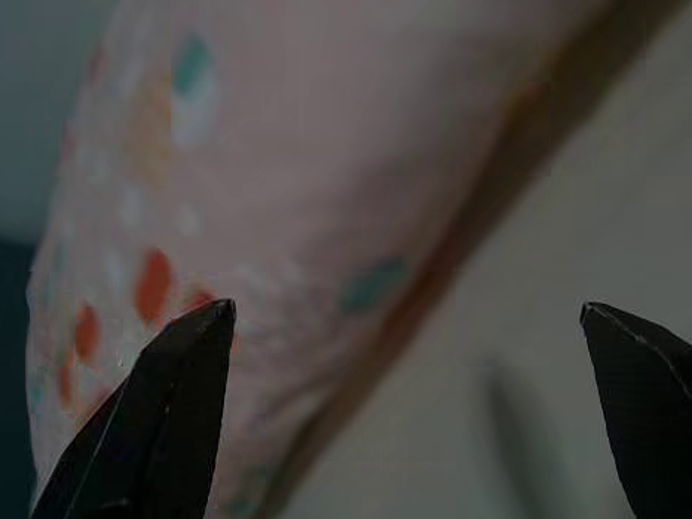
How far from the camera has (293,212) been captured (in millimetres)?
200

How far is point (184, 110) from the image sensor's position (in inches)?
8.57

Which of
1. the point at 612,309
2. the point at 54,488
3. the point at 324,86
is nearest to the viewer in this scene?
the point at 54,488

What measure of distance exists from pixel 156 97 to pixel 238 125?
1.98 inches

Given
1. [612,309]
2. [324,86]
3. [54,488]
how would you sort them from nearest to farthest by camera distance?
[54,488] → [612,309] → [324,86]

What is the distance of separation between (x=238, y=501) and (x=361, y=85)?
200mm

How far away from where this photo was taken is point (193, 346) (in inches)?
3.50

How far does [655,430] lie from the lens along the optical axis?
87 millimetres

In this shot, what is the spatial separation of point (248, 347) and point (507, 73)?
135mm

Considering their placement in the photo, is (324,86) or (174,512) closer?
(174,512)

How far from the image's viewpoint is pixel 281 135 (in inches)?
7.62

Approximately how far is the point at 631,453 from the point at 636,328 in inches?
0.76

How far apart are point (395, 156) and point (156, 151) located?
102 millimetres

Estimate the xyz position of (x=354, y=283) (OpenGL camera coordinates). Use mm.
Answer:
(3, -9, -218)

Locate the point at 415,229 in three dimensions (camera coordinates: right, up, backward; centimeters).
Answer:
(2.5, 1.1, -21.3)

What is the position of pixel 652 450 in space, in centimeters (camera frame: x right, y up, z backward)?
(4.5, -2.8, -8.7)

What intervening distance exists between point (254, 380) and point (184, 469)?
16.1cm

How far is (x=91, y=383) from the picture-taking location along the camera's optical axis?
313 mm

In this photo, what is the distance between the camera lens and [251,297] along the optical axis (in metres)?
0.22

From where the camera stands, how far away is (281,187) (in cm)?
19.8

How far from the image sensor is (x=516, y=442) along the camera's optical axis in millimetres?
184

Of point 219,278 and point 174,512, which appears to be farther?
point 219,278

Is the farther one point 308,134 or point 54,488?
point 308,134
